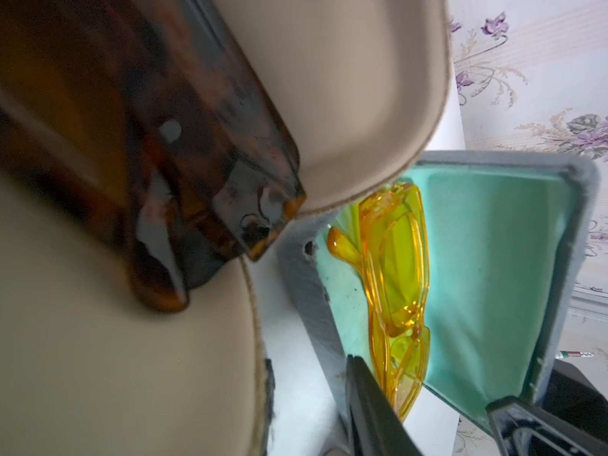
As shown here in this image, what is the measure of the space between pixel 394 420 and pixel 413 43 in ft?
0.27

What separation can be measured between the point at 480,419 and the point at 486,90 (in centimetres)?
28.3

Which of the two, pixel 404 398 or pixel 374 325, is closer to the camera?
pixel 374 325

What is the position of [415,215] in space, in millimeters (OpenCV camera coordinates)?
(59, -6, 132)

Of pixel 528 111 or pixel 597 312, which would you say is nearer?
pixel 528 111

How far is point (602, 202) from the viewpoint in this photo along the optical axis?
12.93 inches

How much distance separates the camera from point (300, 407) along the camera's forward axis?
0.12 metres

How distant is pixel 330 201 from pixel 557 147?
37.3 centimetres

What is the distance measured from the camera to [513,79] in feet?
0.80

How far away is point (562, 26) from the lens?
0.20 meters

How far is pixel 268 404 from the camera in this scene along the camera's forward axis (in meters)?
0.09

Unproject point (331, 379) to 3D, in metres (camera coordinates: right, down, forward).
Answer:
(0.014, 0.071, 0.128)

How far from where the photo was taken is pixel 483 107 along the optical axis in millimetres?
278

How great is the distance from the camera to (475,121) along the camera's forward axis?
0.971 ft

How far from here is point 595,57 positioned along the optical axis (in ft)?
0.68

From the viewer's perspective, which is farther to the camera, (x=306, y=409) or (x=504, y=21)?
(x=504, y=21)

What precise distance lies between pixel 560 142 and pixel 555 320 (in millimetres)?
288

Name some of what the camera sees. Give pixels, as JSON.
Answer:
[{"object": "glasses case", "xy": [308, 300]}]
